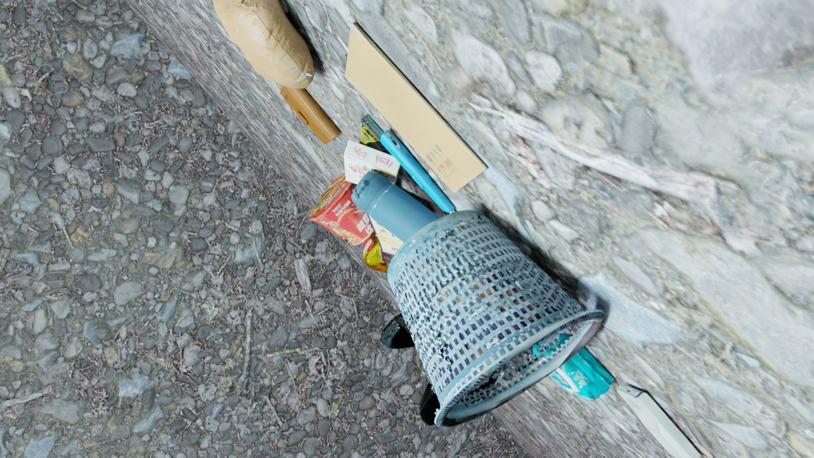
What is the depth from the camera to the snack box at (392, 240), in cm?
97.9
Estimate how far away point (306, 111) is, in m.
1.057
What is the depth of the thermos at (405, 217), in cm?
86.5
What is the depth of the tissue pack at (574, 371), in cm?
86.7
